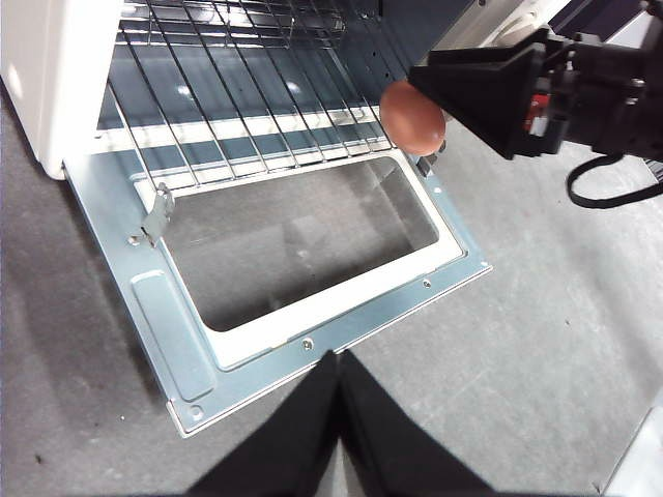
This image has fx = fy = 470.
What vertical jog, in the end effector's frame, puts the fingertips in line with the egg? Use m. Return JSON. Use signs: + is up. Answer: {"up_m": 0.044}
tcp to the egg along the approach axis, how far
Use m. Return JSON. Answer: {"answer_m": 0.224}
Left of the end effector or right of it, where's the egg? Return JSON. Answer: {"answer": "right"}
